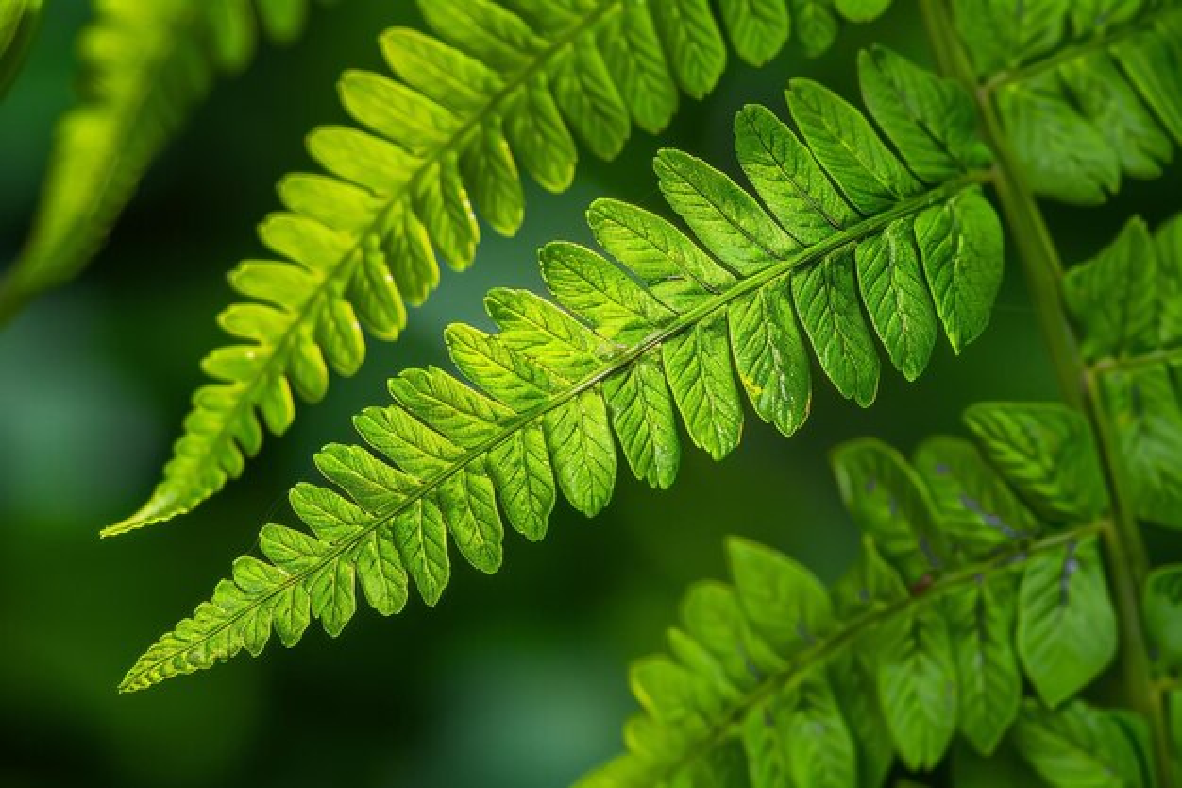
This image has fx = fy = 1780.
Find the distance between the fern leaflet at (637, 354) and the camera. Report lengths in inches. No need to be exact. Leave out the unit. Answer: 7
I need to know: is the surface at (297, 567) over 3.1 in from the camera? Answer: Yes
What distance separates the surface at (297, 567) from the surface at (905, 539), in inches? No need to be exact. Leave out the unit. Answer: 3
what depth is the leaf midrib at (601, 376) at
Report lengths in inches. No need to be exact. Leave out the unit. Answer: 7
